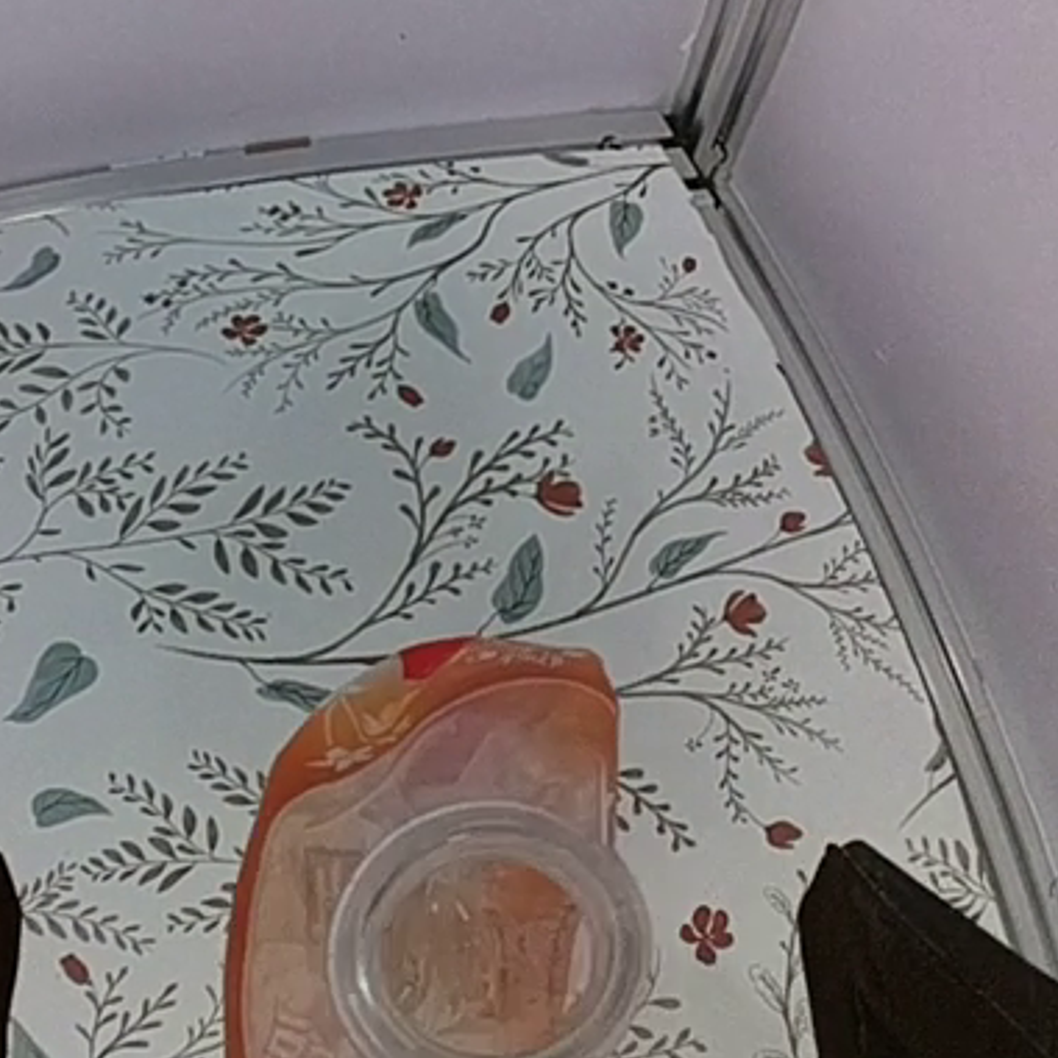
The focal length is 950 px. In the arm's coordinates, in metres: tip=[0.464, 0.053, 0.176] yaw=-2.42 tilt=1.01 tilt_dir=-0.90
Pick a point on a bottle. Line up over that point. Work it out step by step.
Bottle: pixel (366, 939)
Spot straight below the gripper: (398, 927)
Offset right in the picture: about -0.004 m
Offset up in the picture: about -0.002 m
Picture right, in the arm's axes = (cos(yaw), sin(yaw)) = (cos(-2.42), sin(-2.42)) = (-0.751, -0.661)
Picture up, in the arm's axes = (-sin(yaw), cos(yaw)) = (0.661, -0.751)
Move = offset right * picture right + offset up * picture up = -0.004 * (-0.751, -0.661) + (-0.002) * (0.661, -0.751) = (0.002, 0.004) m
Target = tip + move = (0.464, 0.053) + (0.002, 0.004) = (0.466, 0.057) m
Distance to move = sqrt(0.002^2 + 0.004^2) = 0.004 m
Lined up before moving (within 0.02 m)? 0.004 < 0.02, so yes
